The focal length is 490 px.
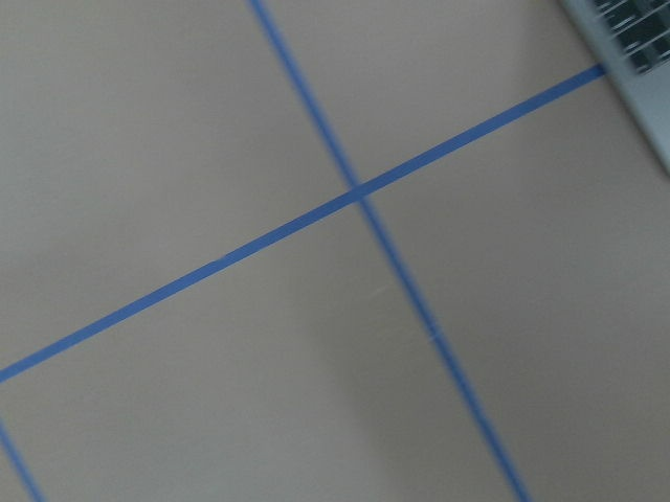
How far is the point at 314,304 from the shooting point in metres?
0.41

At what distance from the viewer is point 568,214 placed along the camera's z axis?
39.5cm

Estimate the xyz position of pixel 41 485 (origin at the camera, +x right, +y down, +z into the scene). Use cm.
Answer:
(-27.2, 21.6, 44.7)

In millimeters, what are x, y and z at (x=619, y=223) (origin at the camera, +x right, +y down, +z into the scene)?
(230, -24, 393)

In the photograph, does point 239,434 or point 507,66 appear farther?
point 239,434

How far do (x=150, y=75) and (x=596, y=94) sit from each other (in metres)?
0.37

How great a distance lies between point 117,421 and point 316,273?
0.741 feet

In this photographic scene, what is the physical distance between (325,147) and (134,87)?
17.0 centimetres

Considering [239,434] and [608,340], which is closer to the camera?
[608,340]

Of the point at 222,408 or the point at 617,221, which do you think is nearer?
the point at 617,221

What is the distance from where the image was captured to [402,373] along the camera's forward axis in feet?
1.36

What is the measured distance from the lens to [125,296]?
42.6 centimetres

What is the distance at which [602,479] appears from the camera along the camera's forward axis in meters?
0.41

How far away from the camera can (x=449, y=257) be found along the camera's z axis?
405mm

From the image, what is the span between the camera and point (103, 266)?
0.42m

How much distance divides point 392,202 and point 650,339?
0.24 meters

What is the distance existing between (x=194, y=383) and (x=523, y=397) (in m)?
0.28

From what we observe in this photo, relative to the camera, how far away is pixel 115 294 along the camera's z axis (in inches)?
16.80

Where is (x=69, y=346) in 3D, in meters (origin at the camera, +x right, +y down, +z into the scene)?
(-0.237, 0.084, 0.434)

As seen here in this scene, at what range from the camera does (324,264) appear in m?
0.41

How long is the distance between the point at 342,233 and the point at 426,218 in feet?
0.23
